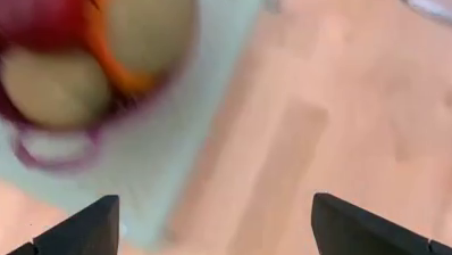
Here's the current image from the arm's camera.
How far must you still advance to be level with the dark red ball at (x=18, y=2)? The remaining forward travel before the fingers are even with the dark red ball at (x=18, y=2) is 10.8 centimeters.
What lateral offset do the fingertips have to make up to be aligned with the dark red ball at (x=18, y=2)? The lateral move that lines the hand up with the dark red ball at (x=18, y=2) is 9.5 centimeters left.
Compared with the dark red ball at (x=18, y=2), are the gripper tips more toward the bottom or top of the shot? The gripper tips are nearer the bottom of the shot than the dark red ball at (x=18, y=2).
